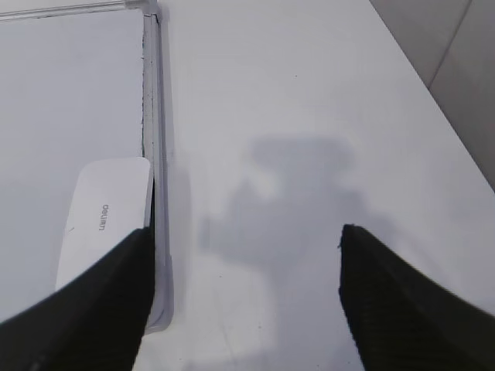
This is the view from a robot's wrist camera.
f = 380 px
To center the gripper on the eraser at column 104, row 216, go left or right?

Left.

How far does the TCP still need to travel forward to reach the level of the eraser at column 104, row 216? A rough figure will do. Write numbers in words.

Sixteen centimetres.

